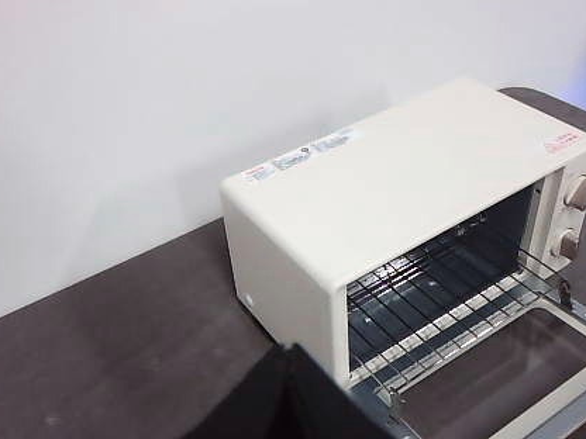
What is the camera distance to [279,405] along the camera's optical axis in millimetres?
105

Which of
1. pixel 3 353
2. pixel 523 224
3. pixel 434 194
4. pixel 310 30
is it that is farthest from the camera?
pixel 310 30

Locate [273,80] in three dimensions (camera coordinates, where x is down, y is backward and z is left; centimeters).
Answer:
(-19.3, -89.6, 2.7)

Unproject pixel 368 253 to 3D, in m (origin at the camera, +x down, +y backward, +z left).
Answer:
(0.031, -0.569, -0.067)

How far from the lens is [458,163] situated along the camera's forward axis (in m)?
0.664

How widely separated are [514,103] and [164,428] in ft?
1.766

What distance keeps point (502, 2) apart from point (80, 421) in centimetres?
90.3

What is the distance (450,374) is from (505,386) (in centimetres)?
5.8

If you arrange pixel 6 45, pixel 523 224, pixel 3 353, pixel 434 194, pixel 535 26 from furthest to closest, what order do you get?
pixel 535 26
pixel 3 353
pixel 523 224
pixel 6 45
pixel 434 194

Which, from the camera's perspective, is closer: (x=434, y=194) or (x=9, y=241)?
(x=434, y=194)

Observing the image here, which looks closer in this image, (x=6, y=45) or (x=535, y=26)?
(x=6, y=45)

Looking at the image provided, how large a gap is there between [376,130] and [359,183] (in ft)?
0.342

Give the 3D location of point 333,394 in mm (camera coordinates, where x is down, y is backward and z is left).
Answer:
(29, -104, -7)

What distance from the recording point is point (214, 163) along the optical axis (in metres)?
0.915

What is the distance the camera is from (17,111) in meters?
0.717

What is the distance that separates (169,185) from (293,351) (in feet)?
2.586

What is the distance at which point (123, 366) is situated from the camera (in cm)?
75.4

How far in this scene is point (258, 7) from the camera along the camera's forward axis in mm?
822

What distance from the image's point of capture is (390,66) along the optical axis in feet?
3.312

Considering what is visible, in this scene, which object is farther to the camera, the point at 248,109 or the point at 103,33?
the point at 248,109

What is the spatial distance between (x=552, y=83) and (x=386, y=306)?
30.80 inches

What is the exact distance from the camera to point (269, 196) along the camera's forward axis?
651 mm

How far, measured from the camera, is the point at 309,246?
584 mm
